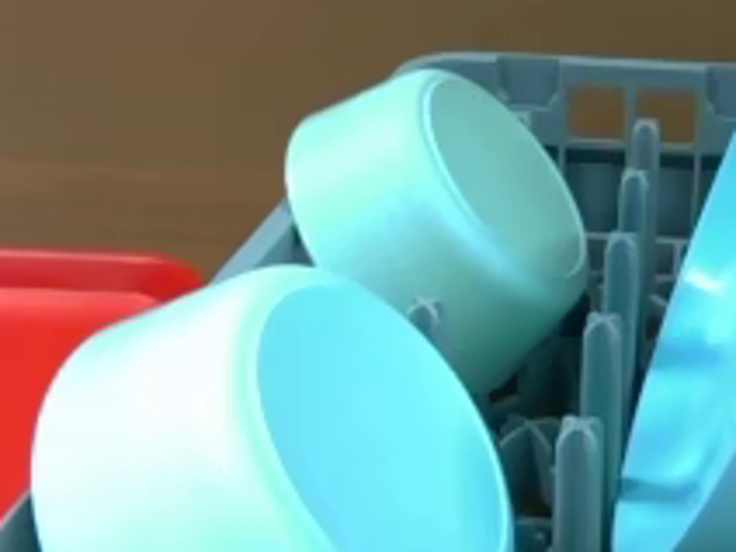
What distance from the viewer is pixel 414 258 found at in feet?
1.154

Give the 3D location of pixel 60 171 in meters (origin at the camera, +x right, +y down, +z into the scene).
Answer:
(-0.174, -0.061, 0.686)

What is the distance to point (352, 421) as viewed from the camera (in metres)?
0.250

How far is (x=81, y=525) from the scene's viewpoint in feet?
0.762

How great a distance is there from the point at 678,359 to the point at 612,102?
17.8cm

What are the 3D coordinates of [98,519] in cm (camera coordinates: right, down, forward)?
(-5.1, 4.7, 23.1)

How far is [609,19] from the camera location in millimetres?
587

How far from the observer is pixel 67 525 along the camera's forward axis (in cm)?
23.4

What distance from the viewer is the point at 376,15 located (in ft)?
2.028

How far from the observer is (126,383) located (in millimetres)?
244

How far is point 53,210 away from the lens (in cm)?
64.0

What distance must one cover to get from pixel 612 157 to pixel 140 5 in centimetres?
29.4

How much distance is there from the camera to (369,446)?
0.817 feet

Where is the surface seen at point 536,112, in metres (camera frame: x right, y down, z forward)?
(0.078, -0.075, 0.508)
